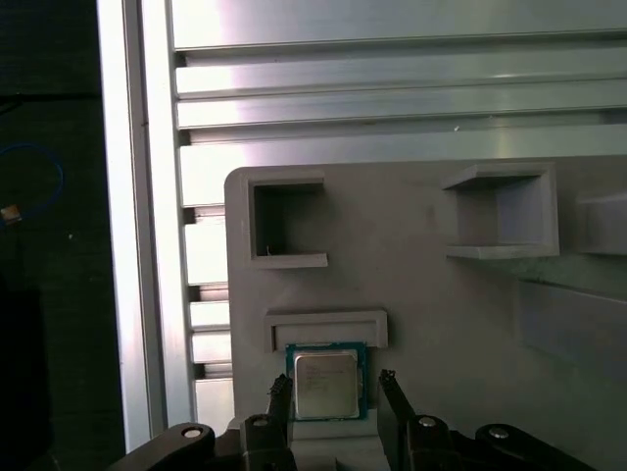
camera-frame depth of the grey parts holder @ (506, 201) about 18.4 cm
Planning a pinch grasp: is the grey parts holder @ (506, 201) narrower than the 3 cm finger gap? no
